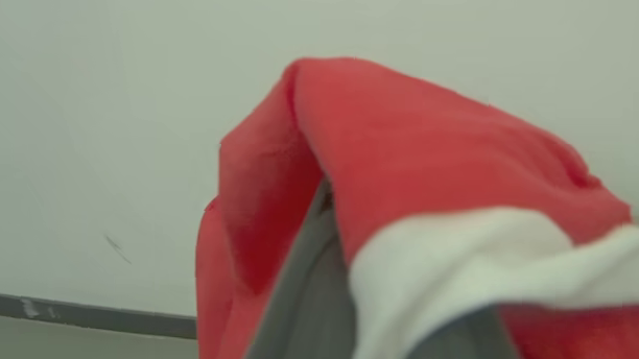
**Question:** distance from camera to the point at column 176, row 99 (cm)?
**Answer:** Approx. 67.6 cm

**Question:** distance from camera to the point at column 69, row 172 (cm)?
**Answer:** Approx. 79.4 cm

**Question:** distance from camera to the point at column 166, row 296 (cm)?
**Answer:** Approx. 86.8 cm

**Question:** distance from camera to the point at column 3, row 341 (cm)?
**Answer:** Approx. 91.8 cm

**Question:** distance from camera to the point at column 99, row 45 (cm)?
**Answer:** Approx. 67.0 cm

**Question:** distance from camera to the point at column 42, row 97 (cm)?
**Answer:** Approx. 73.9 cm

